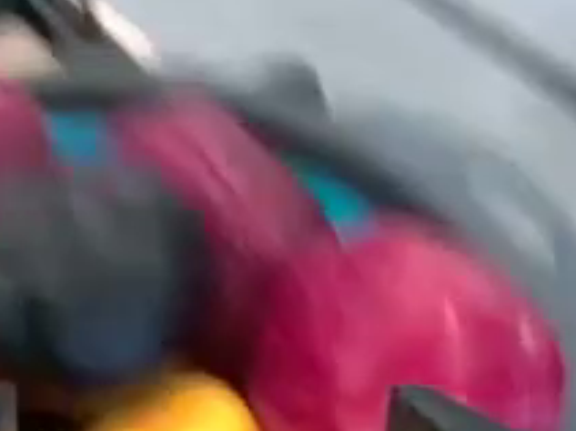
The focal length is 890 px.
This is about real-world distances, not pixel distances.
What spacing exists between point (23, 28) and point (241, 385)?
0.295 meters

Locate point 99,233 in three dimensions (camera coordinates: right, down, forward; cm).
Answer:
(-3.4, 0.3, 15.7)

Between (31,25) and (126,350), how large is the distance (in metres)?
0.301

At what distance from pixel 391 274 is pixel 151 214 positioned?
0.047 m

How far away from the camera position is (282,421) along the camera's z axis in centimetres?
16.8

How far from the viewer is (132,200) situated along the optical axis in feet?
0.524

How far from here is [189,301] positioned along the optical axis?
16.2cm

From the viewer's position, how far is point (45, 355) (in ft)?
0.506

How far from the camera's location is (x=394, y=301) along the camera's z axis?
0.169 metres

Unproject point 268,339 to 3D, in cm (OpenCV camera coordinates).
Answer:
(-0.4, 2.4, 17.5)

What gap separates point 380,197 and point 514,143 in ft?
5.249

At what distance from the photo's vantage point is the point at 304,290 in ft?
0.577

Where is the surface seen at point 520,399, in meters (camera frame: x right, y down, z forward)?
(0.039, 0.032, 0.160)

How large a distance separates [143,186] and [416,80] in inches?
68.37

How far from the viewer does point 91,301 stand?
0.155 meters

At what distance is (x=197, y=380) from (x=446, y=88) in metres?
1.732

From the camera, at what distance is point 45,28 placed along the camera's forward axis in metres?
0.412

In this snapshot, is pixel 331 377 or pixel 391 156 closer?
pixel 331 377

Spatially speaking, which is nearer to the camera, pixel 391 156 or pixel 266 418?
pixel 266 418

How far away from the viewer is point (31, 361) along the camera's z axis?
156mm
